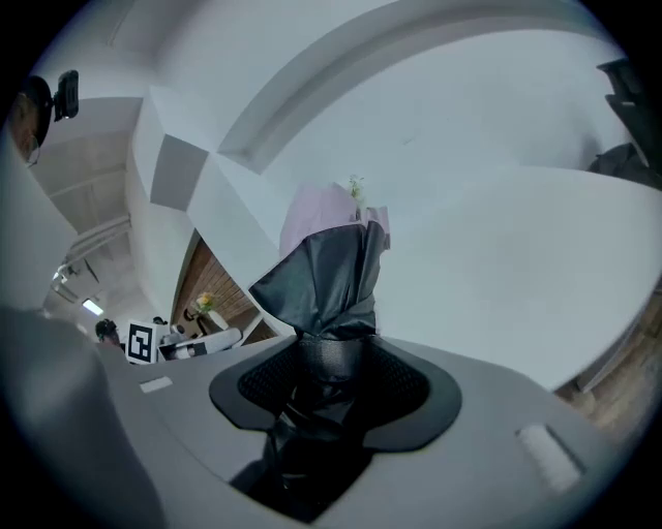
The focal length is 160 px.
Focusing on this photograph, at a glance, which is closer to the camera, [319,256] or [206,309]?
[319,256]

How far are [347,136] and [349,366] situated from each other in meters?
0.667

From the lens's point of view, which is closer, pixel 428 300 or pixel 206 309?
pixel 428 300

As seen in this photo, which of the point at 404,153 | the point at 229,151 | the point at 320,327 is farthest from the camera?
the point at 229,151

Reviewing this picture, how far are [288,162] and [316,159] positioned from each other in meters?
0.130

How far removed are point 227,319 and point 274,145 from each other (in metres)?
1.776

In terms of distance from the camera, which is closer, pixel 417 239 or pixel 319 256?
pixel 319 256

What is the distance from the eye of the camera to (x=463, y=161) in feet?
1.318

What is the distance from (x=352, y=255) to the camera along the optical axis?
104 mm

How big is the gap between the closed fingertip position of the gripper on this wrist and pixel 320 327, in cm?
1.5

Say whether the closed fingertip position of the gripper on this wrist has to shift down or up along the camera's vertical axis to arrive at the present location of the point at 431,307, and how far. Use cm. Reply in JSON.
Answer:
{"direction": "down", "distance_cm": 18.2}

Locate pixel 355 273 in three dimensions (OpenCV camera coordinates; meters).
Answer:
(0.016, 0.008, 0.102)

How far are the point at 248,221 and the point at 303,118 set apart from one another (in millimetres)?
473

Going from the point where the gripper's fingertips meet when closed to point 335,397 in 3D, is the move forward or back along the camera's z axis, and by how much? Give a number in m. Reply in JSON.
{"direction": "back", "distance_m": 0.021}

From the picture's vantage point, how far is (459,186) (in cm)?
44.5

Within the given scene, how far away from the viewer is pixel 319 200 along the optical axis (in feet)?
0.376

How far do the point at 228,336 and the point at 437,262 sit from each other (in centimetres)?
72.5

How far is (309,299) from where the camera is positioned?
9.8 cm

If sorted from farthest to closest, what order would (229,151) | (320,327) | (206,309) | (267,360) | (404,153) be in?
(206,309) → (229,151) → (404,153) → (320,327) → (267,360)

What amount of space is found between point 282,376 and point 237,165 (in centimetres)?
78.5

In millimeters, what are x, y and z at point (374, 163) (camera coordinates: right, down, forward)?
(160, -357, 508)

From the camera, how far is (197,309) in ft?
3.513

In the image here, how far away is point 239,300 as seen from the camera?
1217 millimetres

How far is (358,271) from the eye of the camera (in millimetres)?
103

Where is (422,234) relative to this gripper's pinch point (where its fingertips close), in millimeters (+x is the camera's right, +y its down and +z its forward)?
(363, -158, 448)

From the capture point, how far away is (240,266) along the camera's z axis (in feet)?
2.250

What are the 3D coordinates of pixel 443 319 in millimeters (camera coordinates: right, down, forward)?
(600, 318, 704)
